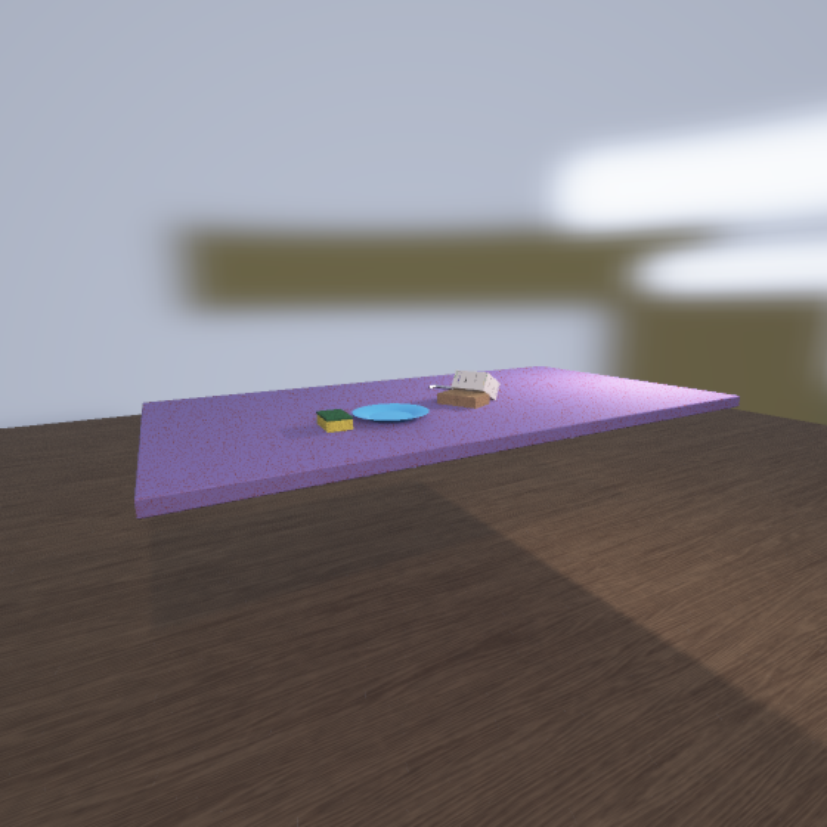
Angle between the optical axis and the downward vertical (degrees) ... 77
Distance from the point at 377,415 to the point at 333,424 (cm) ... 16
